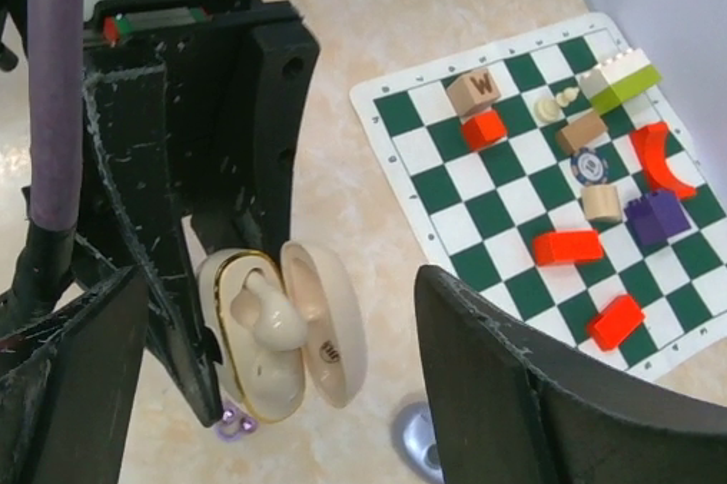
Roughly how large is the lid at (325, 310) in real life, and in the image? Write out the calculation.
Real size ≈ 4.8 cm
Edges: (308, 244), (349, 402)
Size in the image = √((349 - 308)² + (402 - 244)²) = 163 px
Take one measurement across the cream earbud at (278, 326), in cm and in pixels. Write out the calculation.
Real size ≈ 2.0 cm
Edges: (271, 283), (282, 351)
Size in the image = √((282 - 271)² + (351 - 283)²) = 69 px
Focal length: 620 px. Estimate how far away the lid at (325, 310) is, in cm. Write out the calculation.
Distance = focal length · real size / size in the image = 620 · 4.8 / 163 = 18.3 cm
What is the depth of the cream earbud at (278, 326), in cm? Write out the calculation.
Distance = focal length · real size / size in the image = 620 · 2.0 / 69 = 18.0 cm
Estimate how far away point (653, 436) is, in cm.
5.2
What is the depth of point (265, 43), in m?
0.179
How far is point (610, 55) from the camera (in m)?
0.636
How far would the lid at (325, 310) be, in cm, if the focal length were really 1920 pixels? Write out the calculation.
Distance = focal length · real size / size in the image = 1920 · 4.8 / 163 = 56.5 cm
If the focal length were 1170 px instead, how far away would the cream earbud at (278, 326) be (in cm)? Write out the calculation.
Distance = focal length · real size / size in the image = 1170 · 2.0 / 69 = 33.9 cm
